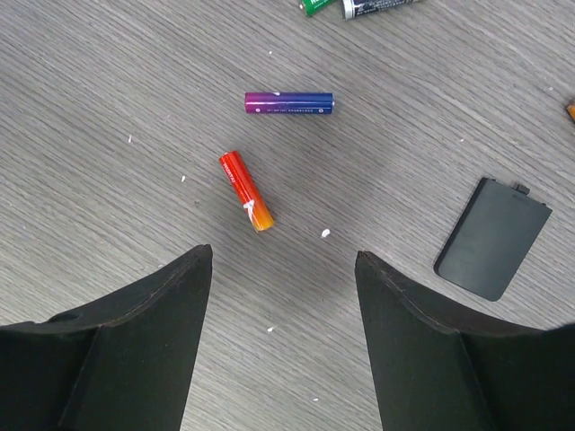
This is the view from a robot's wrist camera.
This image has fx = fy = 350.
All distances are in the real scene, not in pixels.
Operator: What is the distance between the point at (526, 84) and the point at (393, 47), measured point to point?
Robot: Approximately 6.9 centimeters
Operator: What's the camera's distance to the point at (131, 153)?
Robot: Approximately 18.4 centimeters
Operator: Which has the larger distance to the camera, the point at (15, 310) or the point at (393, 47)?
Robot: The point at (15, 310)
